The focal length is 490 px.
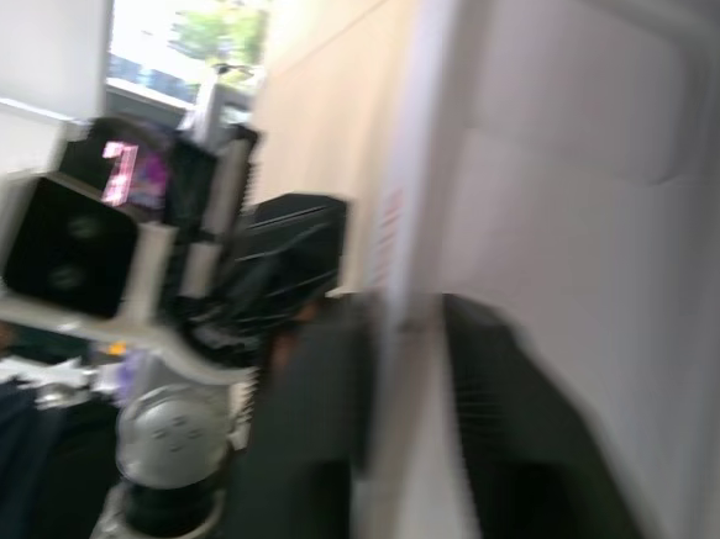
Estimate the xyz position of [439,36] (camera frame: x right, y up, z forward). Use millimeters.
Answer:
(15, 43, 90)

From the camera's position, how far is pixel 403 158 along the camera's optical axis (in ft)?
0.299

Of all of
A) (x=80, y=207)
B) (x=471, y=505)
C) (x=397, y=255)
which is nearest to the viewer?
(x=471, y=505)

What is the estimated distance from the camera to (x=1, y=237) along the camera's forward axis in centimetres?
13.5

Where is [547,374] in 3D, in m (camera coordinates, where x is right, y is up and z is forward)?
(0.028, -0.015, 0.072)

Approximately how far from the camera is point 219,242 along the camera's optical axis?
0.181 metres

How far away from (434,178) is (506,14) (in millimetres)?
41

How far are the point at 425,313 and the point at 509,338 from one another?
18 millimetres

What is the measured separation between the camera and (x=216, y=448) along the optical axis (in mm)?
261

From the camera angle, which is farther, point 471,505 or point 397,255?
point 397,255

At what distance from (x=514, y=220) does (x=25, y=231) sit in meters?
0.134

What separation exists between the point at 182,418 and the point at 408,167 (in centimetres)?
20.2

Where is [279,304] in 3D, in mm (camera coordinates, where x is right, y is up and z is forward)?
(-26, -11, 155)

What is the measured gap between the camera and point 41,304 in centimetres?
14.4

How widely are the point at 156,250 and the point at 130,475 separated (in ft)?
0.543

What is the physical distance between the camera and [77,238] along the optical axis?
149mm

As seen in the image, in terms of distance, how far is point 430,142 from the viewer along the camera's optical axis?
3.50 inches

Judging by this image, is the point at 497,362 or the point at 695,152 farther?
the point at 695,152

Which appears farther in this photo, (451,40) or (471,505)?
(451,40)

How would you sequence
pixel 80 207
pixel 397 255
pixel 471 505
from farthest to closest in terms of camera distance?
pixel 80 207 > pixel 397 255 > pixel 471 505

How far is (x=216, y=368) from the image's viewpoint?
0.174m

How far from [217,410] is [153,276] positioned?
0.108 metres

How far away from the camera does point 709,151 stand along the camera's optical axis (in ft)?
0.386
